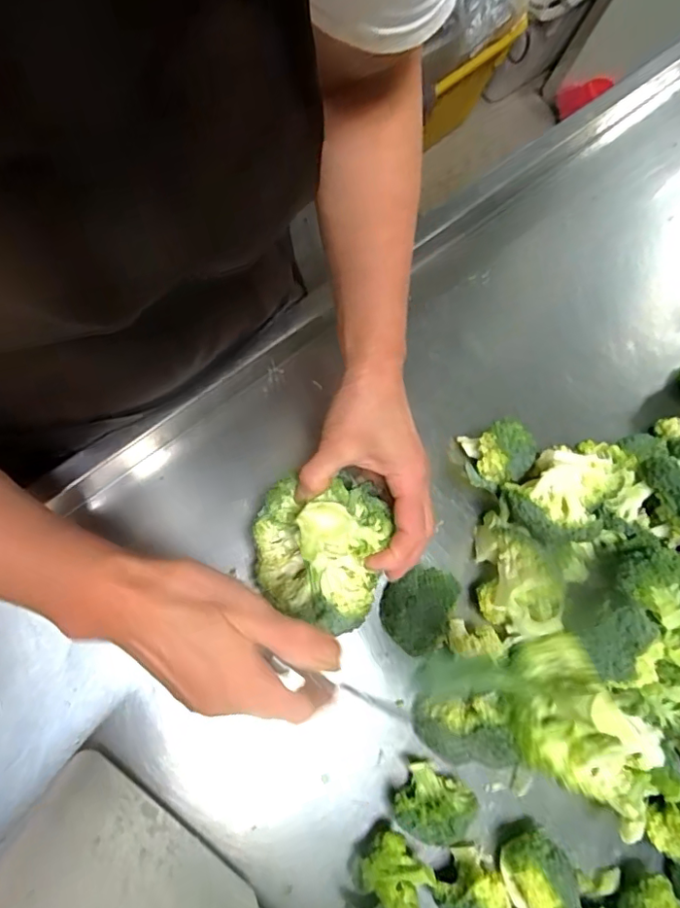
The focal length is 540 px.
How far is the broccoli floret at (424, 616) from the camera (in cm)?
42.9
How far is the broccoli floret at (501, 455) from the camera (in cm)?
47.0
